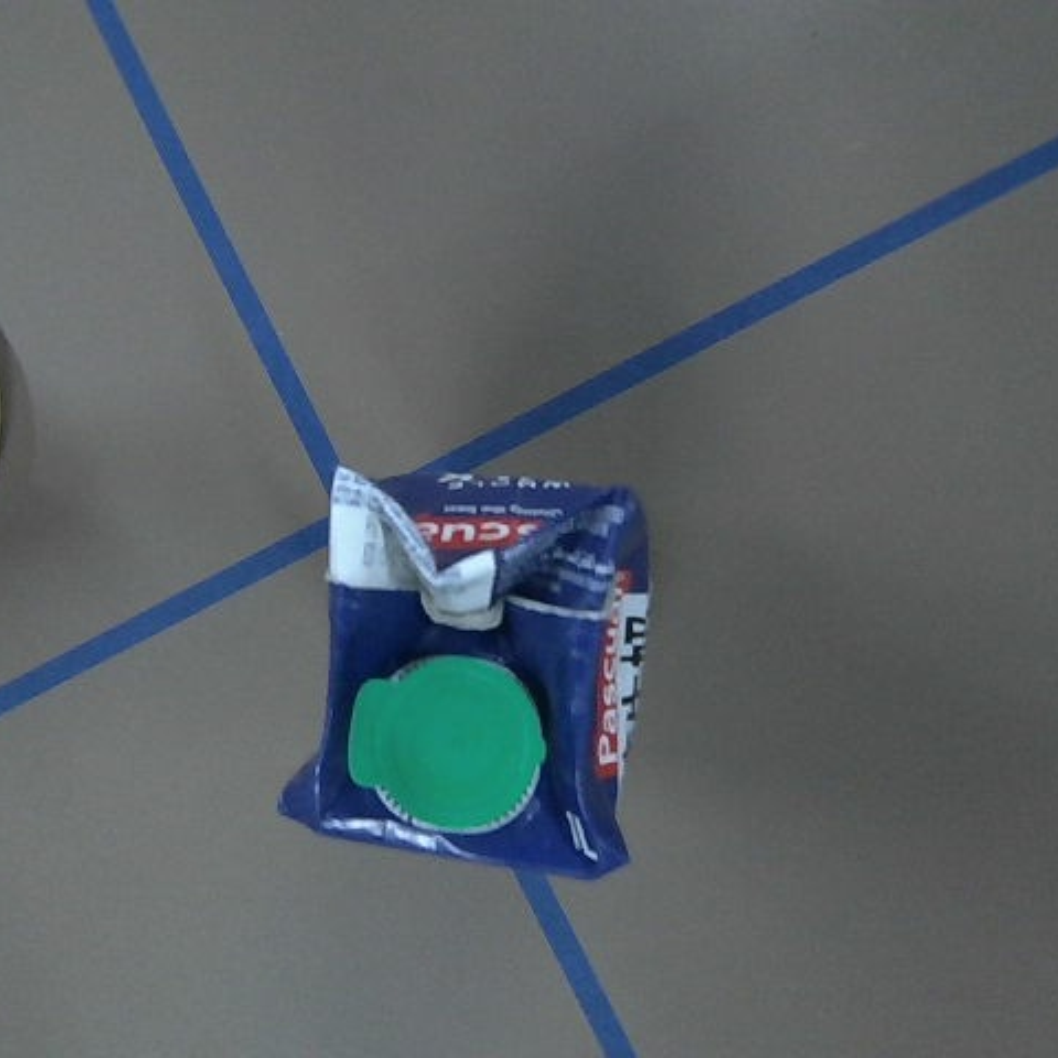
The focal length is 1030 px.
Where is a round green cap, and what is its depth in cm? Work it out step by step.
Location: (448, 732)
Endpoints: (351, 732), (542, 753)
Apparent size = sqrt((542 - 351)^2 + (753 - 732)^2) = 192 px
True size ≈ 3.5 cm
Depth = focal length * true size / apparent size = 1030 * 3.5 / 192 = 18.8 cm
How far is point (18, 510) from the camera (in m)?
0.399
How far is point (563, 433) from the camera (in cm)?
38.3
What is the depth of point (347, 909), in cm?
38.0
